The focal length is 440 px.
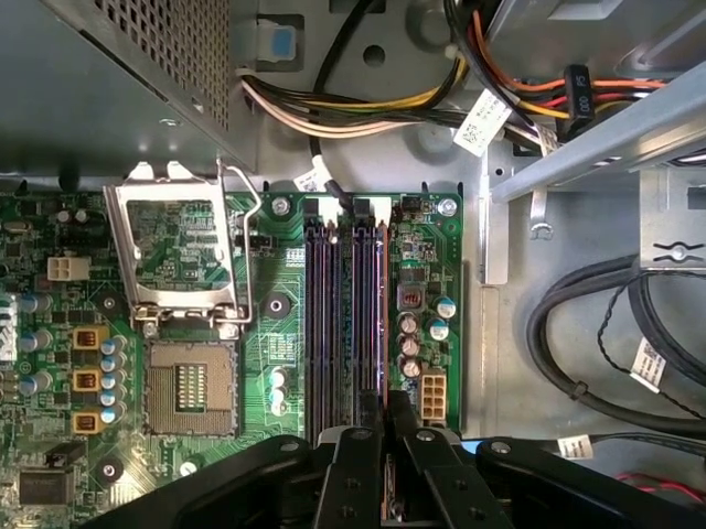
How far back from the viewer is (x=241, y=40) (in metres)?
0.173

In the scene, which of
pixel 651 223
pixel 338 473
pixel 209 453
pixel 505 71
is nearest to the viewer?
pixel 338 473

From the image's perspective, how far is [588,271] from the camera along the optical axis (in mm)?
193

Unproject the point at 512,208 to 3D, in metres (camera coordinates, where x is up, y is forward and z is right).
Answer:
(0.028, 0.201, 0.073)

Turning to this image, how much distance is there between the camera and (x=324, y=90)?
19.8cm

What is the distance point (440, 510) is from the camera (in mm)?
79

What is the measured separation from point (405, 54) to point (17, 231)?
19.2cm

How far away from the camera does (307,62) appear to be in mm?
198

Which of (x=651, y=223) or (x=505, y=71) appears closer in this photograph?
(x=651, y=223)

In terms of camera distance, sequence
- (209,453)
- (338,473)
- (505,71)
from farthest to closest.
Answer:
(209,453) → (505,71) → (338,473)

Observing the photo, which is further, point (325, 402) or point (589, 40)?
point (325, 402)

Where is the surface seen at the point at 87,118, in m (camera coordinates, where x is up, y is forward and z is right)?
(0.042, 0.120, -0.074)

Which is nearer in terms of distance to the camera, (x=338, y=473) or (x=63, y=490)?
(x=338, y=473)

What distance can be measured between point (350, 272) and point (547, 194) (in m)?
0.099

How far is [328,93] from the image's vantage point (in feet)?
0.650

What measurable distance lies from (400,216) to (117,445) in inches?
6.39

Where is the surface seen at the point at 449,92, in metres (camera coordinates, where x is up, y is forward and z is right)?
(0.075, 0.183, 0.040)

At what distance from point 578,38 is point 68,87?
154 millimetres

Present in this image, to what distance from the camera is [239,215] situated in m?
0.181

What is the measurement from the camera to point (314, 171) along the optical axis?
0.195 m

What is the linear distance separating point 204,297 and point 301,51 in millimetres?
119

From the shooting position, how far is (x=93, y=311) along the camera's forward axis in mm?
192

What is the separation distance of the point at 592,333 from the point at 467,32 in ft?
0.475
